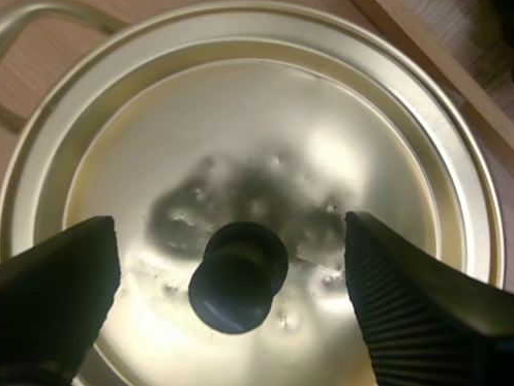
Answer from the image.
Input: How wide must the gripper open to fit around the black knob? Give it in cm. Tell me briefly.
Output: The black knob: about 2.3 cm.
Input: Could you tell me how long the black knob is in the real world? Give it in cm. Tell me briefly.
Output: It's 3.3 cm long.
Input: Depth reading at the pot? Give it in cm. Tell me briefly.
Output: That's 13.4 cm.
